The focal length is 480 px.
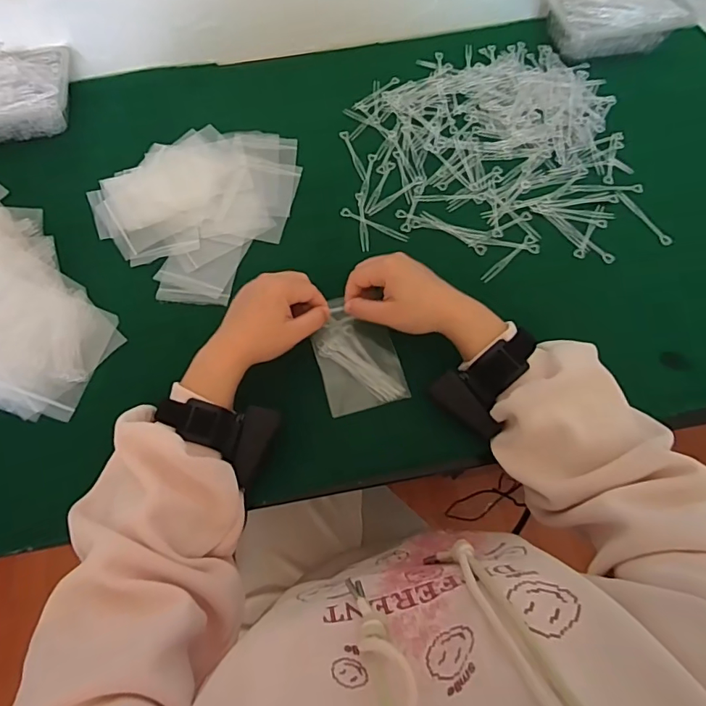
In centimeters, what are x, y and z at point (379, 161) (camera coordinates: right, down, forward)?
(3.3, -24.2, 60.1)

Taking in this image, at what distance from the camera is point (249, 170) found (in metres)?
0.578

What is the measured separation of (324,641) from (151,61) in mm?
730

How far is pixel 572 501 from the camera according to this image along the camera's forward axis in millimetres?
405

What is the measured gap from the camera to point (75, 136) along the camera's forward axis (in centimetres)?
60.2

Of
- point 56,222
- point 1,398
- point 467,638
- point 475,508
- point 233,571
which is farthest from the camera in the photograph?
point 475,508

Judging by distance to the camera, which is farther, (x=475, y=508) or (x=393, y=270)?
(x=475, y=508)

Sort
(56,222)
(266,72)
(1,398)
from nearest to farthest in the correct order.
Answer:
(1,398), (56,222), (266,72)

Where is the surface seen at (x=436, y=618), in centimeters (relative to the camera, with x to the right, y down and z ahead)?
(5.2, 16.7, 31.8)

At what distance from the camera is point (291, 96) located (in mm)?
631

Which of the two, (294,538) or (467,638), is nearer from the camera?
(467,638)

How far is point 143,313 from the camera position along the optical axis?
0.509 m

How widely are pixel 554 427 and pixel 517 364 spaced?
59mm

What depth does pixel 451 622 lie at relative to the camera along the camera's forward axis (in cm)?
31.1

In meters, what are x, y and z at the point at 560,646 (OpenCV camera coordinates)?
(0.113, 0.160, 0.282)

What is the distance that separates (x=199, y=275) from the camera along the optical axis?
0.527 meters

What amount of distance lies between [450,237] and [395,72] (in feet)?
0.932

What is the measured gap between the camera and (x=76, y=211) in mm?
550

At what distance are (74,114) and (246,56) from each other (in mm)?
253

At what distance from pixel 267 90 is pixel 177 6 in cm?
17.1

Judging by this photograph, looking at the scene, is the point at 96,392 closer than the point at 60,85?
Yes

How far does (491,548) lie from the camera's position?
41.1 centimetres

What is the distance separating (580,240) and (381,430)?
31.1cm
